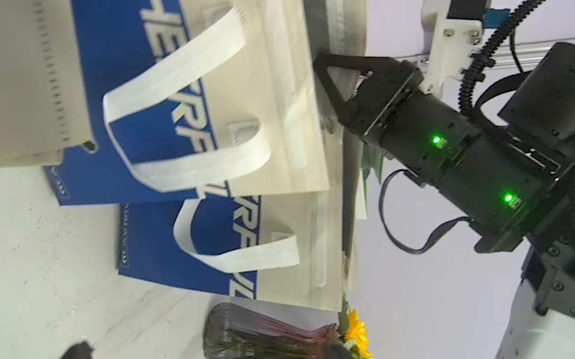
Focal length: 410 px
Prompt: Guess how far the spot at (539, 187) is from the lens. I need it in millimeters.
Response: approx. 312 millimeters

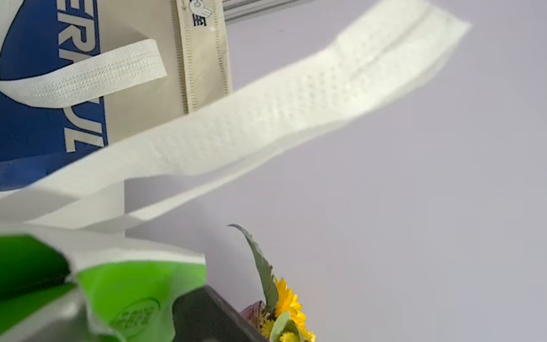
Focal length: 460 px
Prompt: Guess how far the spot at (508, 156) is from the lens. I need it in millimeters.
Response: approx. 758 millimeters

